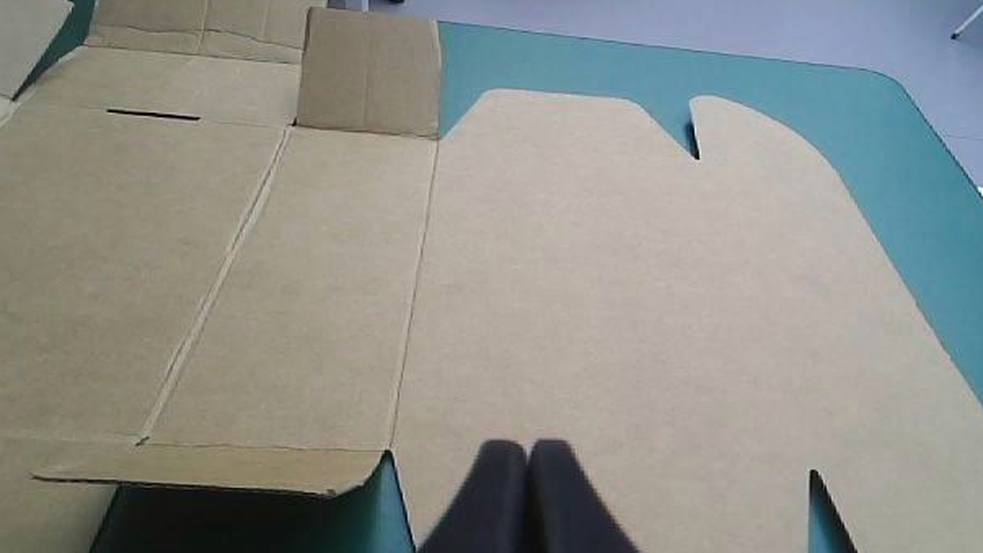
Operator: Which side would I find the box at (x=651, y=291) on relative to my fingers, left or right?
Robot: right
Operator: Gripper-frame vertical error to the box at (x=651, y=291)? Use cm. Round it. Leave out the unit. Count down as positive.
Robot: 8
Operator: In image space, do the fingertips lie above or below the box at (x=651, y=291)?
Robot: below
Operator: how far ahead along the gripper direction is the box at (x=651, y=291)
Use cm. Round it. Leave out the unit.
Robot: 29
